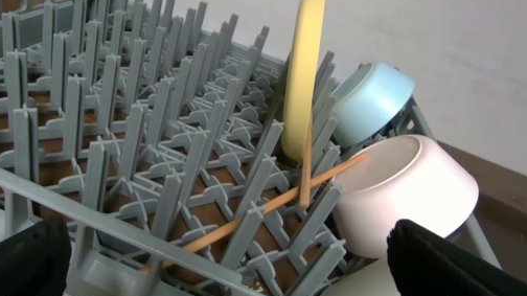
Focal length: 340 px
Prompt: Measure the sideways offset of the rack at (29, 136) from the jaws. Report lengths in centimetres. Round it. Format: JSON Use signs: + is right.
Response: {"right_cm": -14}

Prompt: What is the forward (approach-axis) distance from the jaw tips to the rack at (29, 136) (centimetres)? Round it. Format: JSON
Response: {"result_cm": 13}

